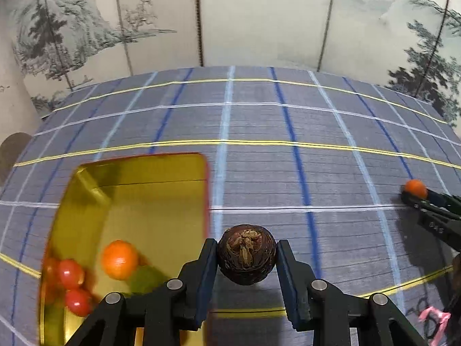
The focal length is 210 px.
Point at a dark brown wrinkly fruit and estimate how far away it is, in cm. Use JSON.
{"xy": [245, 254], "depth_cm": 10.3}
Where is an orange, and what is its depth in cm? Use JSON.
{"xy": [119, 255], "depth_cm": 15.7}
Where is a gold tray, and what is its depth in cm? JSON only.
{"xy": [149, 202], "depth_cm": 22.8}
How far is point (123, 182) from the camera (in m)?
0.233
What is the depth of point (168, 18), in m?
0.597
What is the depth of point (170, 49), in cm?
71.7
